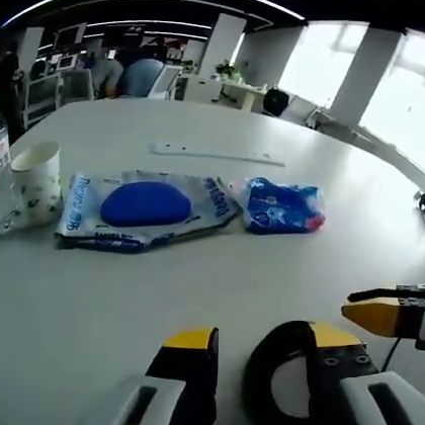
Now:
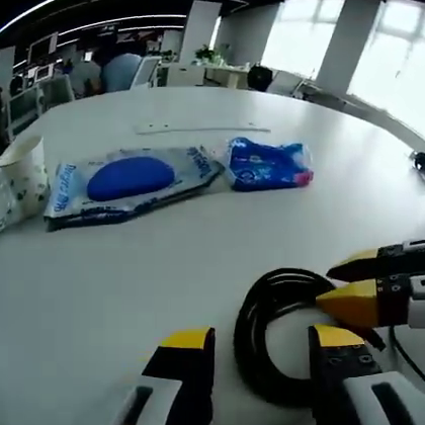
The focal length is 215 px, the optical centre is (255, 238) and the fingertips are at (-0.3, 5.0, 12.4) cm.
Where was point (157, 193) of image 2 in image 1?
[173, 228]
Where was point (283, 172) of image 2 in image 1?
[297, 216]
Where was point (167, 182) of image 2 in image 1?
[183, 216]
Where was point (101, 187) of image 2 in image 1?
[116, 211]
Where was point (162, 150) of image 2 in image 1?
[179, 177]
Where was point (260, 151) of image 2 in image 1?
[277, 192]
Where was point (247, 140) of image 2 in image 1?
[266, 180]
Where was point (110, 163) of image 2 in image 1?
[126, 184]
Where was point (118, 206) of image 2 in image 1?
[134, 236]
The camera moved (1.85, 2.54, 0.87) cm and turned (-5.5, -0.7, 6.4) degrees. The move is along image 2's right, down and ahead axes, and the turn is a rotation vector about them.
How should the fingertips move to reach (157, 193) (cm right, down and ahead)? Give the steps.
In image 1: (173, 228)
Lens distortion: too large to triangulate
Estimated depth ≈ 21.0 cm
Right of the camera ≈ -10.5 cm
Down from the camera ≈ -4.7 cm
From the fingertips = (right, down, depth) - fingertips = (-10.5, -4.7, 21.0) - (-0.3, 5.0, 12.4) = (-10.2, -9.7, 8.6) cm
Would the fingertips close on that exact spot? no
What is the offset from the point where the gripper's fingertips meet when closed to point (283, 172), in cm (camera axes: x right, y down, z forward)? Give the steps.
In image 1: (297, 216)
Lens distortion: too large to triangulate
Estimated depth ≈ 29.6 cm
Right of the camera ≈ 4.1 cm
Down from the camera ≈ -9.4 cm
From the fingertips = (right, down, depth) - fingertips = (4.1, -9.4, 29.6) - (-0.3, 5.0, 12.4) = (4.4, -14.4, 17.2) cm
Would the fingertips close on that exact spot? no
